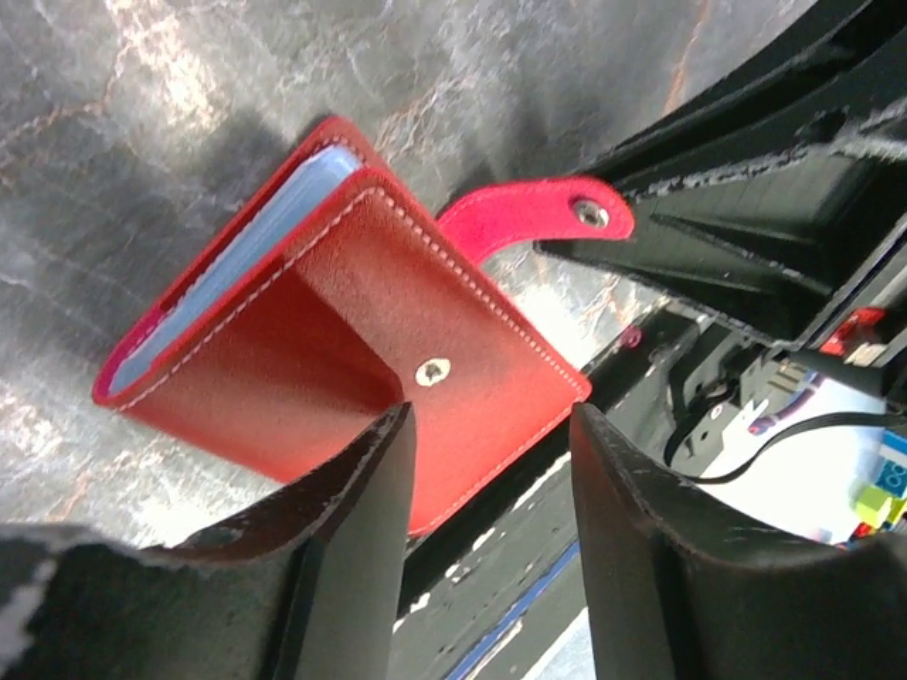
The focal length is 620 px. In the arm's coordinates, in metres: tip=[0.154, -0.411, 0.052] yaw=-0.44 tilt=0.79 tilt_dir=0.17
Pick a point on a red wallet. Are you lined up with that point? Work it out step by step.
Red wallet: at (363, 325)
Spot straight below the gripper: (460, 396)
Offset right in the picture ≈ -0.025 m
Offset up in the picture ≈ 0.027 m
Picture right, in the arm's axes = (cos(yaw), sin(yaw)) = (cos(-0.44), sin(-0.44)) = (0.905, -0.426)
Picture up, in the arm's axes = (-sin(yaw), cos(yaw)) = (0.426, 0.905)
Move = offset right × picture right + offset up × picture up = -0.025 × (0.905, -0.426) + 0.027 × (0.426, 0.905) = (-0.011, 0.035) m
Goal = tip + move = (0.154, -0.411) + (-0.011, 0.035) = (0.143, -0.376) m
Length of the move = √((-0.011)² + 0.035²) = 0.037 m
Lined up (within 0.02 m)? 0.037 ≥ 0.02, so no
